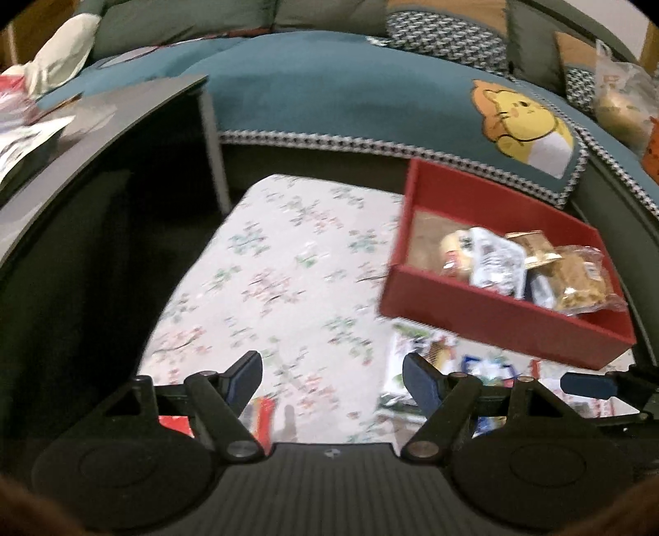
the spot at pixel (399, 295) depth value: 245 millimetres
Distance (the spot at pixel (230, 425), the spot at pixel (434, 226)): 343 millimetres
farthest of the spot at pixel (445, 392) and the spot at pixel (193, 283): The spot at pixel (193, 283)
true distance the spot at pixel (399, 295) to the spot at pixel (193, 283): 201 millimetres
depth at the spot at pixel (434, 226): 356 millimetres
the spot at pixel (531, 83) or the spot at pixel (363, 206) farther away: The spot at pixel (531, 83)
the spot at pixel (363, 206)–the spot at pixel (445, 392) distance: 306 millimetres
the spot at pixel (230, 425) range from camera: 68 millimetres
